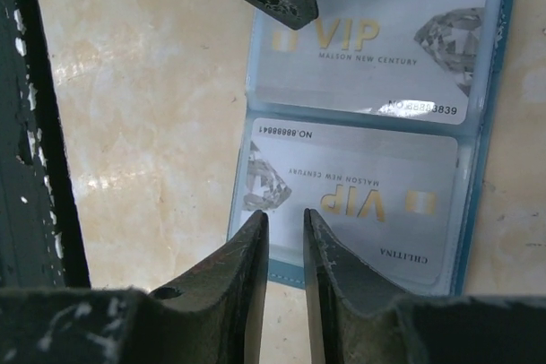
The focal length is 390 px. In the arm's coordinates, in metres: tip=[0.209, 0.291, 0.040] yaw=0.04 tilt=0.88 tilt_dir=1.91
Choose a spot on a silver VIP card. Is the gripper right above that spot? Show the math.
Silver VIP card: pixel (378, 60)
Where the gripper would land: (299, 211)
Gap right in the picture: about 0.032 m
Gap up in the picture: about 0.061 m
Picture right, in the arm's axes = (cos(yaw), sin(yaw)) = (cos(0.04), sin(0.04)) = (0.999, 0.040)
Picture up, in the arm's axes = (-sin(yaw), cos(yaw)) = (-0.040, 0.999)
Move = gap right * picture right + gap up * picture up = 0.032 * (0.999, 0.040) + 0.061 * (-0.040, 0.999) = (0.030, 0.062) m
Goal = tip + move = (0.209, 0.291) + (0.030, 0.062) = (0.239, 0.353) m
Distance to move = sqrt(0.030^2 + 0.062^2) = 0.069 m
Lined up (within 0.02 m)? 0.069 >= 0.02, so no
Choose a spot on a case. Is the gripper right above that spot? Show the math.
Case: pixel (370, 84)
Where the gripper would land: (299, 211)
Gap right in the picture: about 0.030 m
Gap up in the picture: about 0.051 m
Picture right, in the arm's axes = (cos(yaw), sin(yaw)) = (cos(0.04), sin(0.04)) = (0.999, 0.040)
Picture up, in the arm's axes = (-sin(yaw), cos(yaw)) = (-0.040, 0.999)
Move = gap right * picture right + gap up * picture up = 0.030 * (0.999, 0.040) + 0.051 * (-0.040, 0.999) = (0.028, 0.052) m
Goal = tip + move = (0.209, 0.291) + (0.028, 0.052) = (0.237, 0.343) m
Distance to move = sqrt(0.028^2 + 0.052^2) = 0.059 m
Lined up (within 0.02 m)? 0.059 >= 0.02, so no
